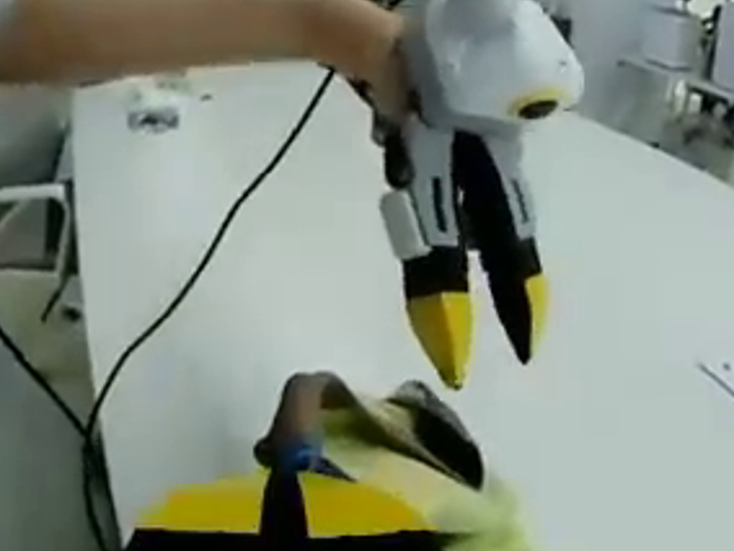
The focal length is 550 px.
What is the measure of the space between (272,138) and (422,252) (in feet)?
2.810

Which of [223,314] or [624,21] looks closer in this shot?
[223,314]

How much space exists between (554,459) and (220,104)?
1147 mm

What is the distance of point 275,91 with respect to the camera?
53.91 inches

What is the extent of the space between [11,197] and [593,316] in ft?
3.593

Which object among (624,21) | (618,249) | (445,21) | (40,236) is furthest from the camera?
(624,21)

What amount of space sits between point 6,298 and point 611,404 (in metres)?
1.319

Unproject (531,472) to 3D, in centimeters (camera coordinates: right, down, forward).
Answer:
(13.7, 16.0, 41.4)

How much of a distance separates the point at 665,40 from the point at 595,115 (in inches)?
28.09

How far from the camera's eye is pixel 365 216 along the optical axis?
2.547 ft

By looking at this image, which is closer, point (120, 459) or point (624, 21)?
point (120, 459)

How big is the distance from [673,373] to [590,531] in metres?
0.230

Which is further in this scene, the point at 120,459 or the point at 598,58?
the point at 598,58

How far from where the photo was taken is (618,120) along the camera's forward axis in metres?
2.959

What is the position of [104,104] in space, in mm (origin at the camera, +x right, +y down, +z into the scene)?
(-697, -457, 1293)

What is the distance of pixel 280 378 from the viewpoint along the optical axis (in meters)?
0.495

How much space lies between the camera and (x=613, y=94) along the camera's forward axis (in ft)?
9.317

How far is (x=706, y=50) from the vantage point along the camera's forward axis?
2.134 metres

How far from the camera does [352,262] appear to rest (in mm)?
671

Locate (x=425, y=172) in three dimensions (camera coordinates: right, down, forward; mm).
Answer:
(29, -50, 262)

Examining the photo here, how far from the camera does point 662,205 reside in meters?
0.857

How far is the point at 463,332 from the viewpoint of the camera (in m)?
0.265

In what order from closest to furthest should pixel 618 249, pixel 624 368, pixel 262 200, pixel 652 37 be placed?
pixel 624 368 < pixel 618 249 < pixel 262 200 < pixel 652 37
